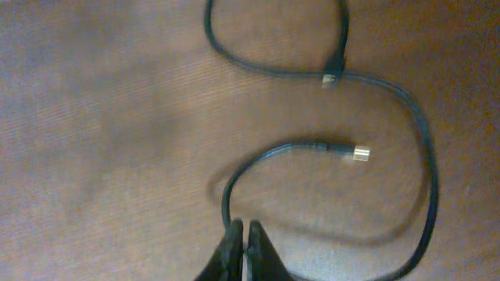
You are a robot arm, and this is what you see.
Tell me how much farther the gripper must advance to line up with the small connector located at (362,151). [metres] A rough figure will do. Answer in JSON.

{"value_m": 0.12}

In which direction and by how much should the end effector translate sideways to align with the small connector located at (362,151)? [metres] A rough figure will do. Answer in JSON. Use signs: + is right.

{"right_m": 0.10}

